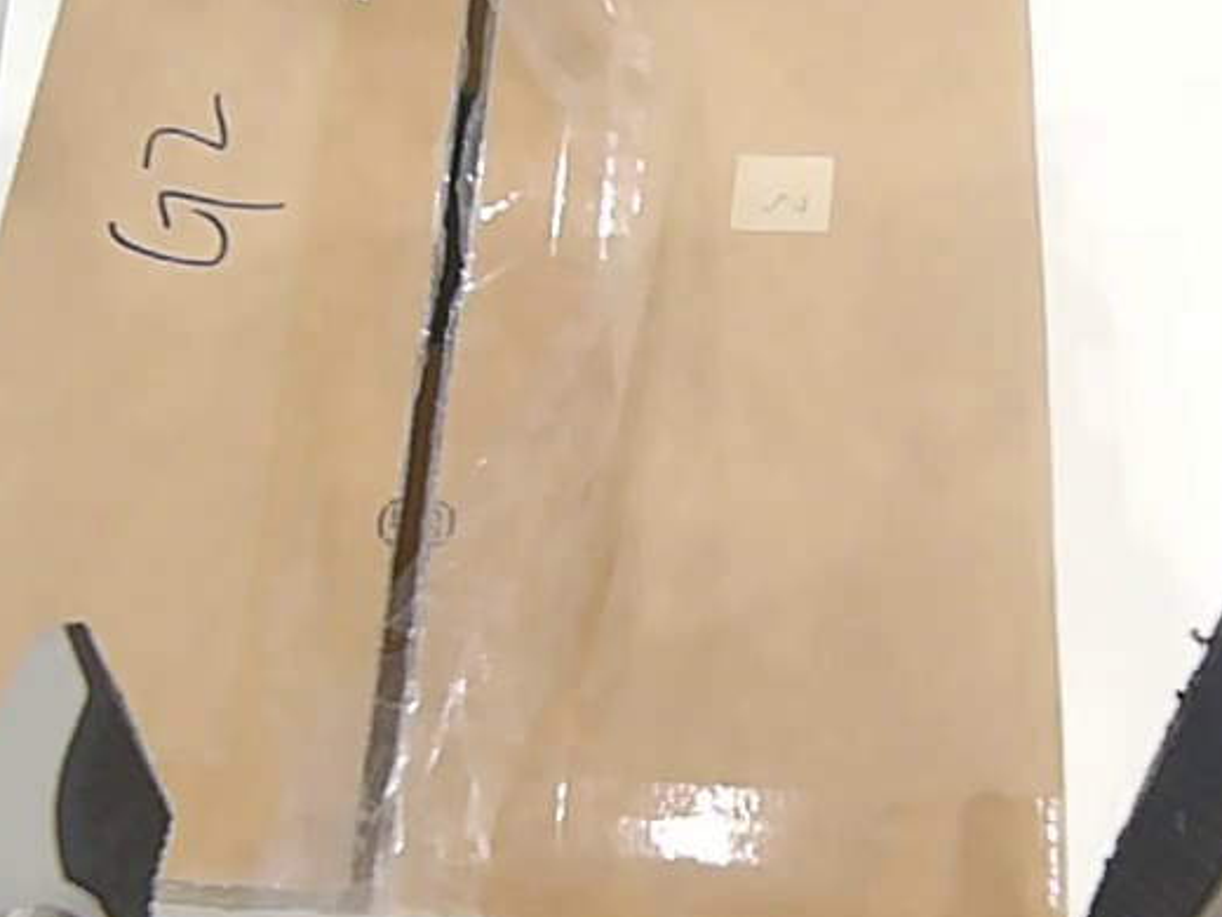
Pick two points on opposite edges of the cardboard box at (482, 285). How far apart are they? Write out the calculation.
Physical size ≈ 23.7 cm
Opposite edges: (2, 246), (1042, 332)
Apparent size = √((1042 - 2)² + (332 - 246)²) = 1044 px
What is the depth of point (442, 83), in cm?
25.0
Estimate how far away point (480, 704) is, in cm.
20.5
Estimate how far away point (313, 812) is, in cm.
20.2
